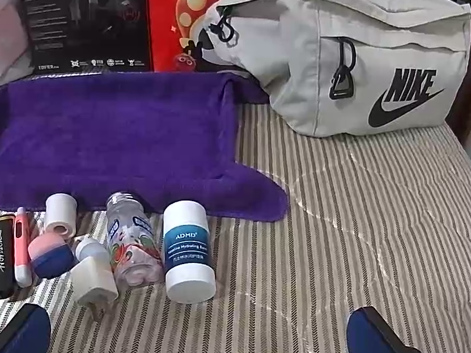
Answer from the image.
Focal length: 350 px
Compared with the grey Nike bag seen at [344, 55], is the small white bottle seen at [187, 245] the object that calls for a wider grip from the robot hand? Return JSON.
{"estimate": "no"}
If the grey Nike bag seen at [344, 55] were used as a stand-in for the size of the small white bottle seen at [187, 245], would that underestimate or overestimate the size of the small white bottle seen at [187, 245]? Return JSON.
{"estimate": "overestimate"}
